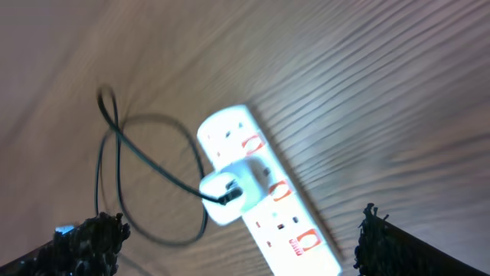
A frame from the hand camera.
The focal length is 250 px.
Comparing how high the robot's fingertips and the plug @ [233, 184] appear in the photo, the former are lower.
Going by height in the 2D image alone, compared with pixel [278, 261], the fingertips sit higher.
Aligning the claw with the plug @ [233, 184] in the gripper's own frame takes 0.9 cm to the left and 6.2 cm down.
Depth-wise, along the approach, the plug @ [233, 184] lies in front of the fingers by 11.7 cm.
